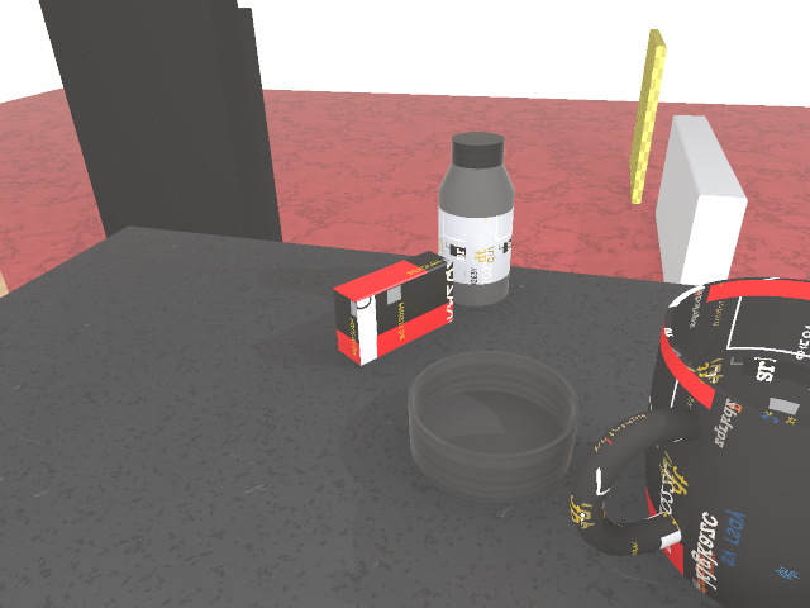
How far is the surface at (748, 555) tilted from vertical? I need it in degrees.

7

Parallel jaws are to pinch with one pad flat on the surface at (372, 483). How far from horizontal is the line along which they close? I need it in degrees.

90

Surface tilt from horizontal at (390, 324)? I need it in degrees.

90

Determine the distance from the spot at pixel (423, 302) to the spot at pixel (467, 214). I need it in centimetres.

5.7

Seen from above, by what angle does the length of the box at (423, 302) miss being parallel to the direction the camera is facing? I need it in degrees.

50

